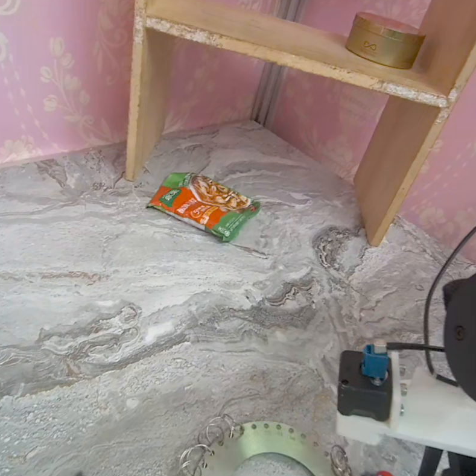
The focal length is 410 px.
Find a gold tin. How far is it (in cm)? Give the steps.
Position in the image: (383, 39)
Opposite edges: (351, 30), (418, 51)
Size in the image = sqrt((418 - 351)^2 + (51 - 30)^2) = 70 px
Physical size: about 9.2 cm
Depth = focal length * physical size / size in the image = 410 * 9.2 / 70 = 53.9 cm
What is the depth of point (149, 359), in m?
0.396
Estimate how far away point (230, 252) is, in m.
0.540
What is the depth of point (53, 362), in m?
0.372
